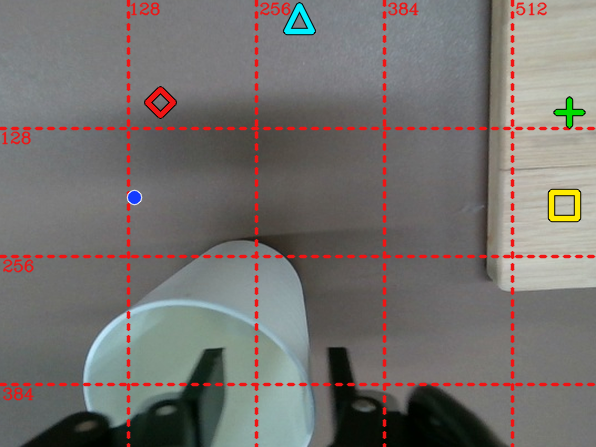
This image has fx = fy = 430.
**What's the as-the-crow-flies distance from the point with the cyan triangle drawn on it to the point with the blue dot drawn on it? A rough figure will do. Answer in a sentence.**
The point with the cyan triangle drawn on it and the point with the blue dot drawn on it are 108 millimetres apart.

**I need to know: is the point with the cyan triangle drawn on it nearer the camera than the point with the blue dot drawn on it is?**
Yes

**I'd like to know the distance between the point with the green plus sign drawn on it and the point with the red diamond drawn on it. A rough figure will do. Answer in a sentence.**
The vector from the point with the green plus sign drawn on it to the point with the red diamond drawn on it has a length of 168 millimetres.

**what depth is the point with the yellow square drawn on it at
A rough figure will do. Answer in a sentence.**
From where the picture was taken, the point with the yellow square drawn on it is about 175 millimetres away.

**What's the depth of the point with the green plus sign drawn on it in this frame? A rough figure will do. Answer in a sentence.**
From the lens, the point with the green plus sign drawn on it is about 164 millimetres away.

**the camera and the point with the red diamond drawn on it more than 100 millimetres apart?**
Yes

